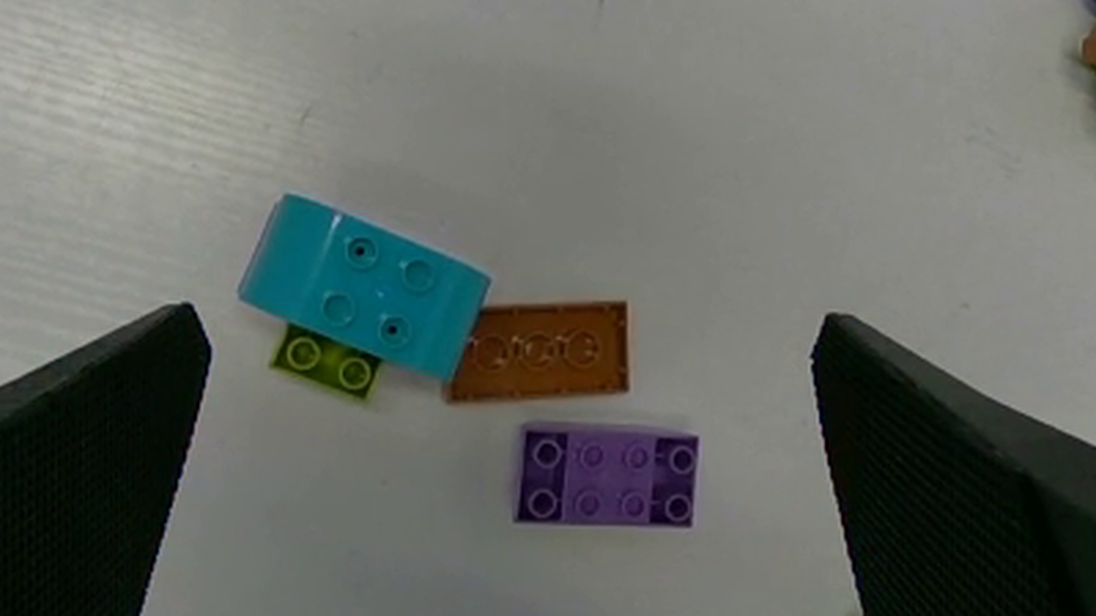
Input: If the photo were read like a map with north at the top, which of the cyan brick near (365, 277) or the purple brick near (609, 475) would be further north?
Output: the cyan brick
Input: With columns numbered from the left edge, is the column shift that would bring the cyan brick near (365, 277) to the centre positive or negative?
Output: positive
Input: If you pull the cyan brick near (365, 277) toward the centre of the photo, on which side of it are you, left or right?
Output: right
